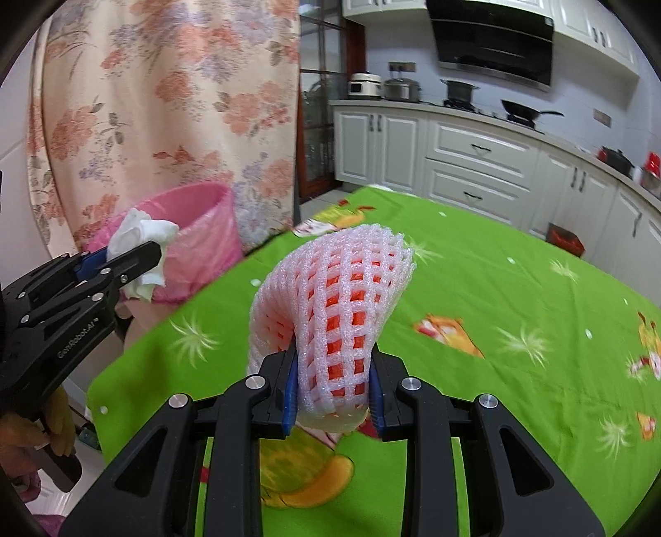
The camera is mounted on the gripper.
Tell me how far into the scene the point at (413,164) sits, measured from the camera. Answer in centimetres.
158.6 cm
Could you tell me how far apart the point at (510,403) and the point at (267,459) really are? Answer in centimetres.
19.3 cm
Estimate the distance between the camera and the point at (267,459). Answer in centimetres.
13.9 cm
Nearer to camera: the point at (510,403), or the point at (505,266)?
the point at (510,403)
